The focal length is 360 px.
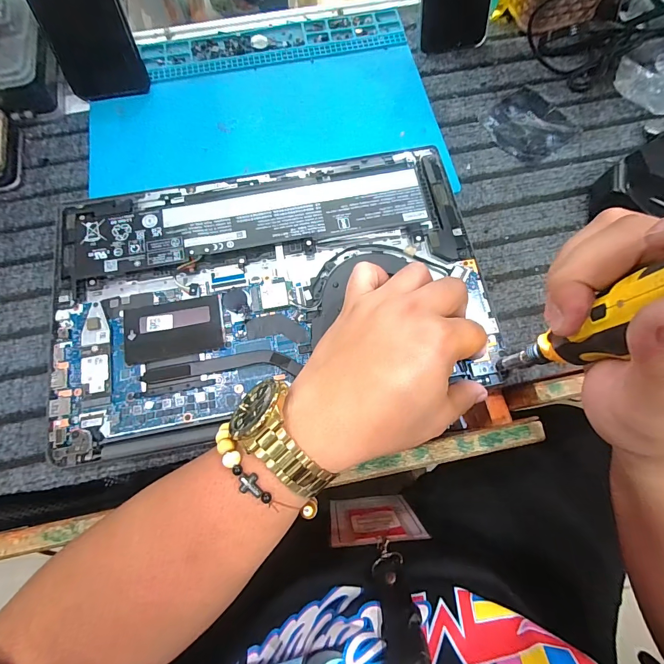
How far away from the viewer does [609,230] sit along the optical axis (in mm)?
157

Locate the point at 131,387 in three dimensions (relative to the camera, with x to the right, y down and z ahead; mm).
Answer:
(-157, 44, 284)

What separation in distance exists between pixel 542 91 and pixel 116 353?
48.9 centimetres

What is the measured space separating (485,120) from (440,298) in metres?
0.263

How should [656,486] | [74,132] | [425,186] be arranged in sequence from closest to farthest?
[656,486] → [425,186] → [74,132]

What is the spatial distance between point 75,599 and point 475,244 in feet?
1.263

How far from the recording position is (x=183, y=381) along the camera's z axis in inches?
11.16

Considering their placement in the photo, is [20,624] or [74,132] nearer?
[20,624]

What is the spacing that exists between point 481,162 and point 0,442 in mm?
490

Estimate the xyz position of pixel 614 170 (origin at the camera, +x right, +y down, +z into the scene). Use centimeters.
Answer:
(24.6, -14.0, 31.5)

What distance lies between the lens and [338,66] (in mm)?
396

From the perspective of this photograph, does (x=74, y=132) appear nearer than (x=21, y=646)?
No

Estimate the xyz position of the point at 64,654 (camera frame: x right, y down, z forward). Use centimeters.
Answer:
(-14.6, 17.5, 19.7)

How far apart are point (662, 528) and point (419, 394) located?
0.158 metres

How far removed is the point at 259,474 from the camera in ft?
0.666

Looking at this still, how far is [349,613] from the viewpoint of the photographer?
27.5cm

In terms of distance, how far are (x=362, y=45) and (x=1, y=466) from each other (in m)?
0.529

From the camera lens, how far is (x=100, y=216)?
1.059 feet

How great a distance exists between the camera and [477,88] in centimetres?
38.9

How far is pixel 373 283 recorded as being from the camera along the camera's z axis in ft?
0.835

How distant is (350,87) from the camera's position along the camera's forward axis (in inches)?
15.14

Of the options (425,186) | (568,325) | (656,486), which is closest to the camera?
(568,325)

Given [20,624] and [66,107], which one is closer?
[20,624]
